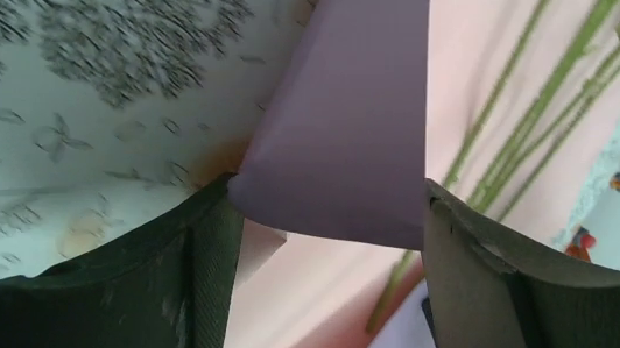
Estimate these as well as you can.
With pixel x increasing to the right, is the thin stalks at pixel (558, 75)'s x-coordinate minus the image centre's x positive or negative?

positive

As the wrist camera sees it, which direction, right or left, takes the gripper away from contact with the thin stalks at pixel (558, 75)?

left

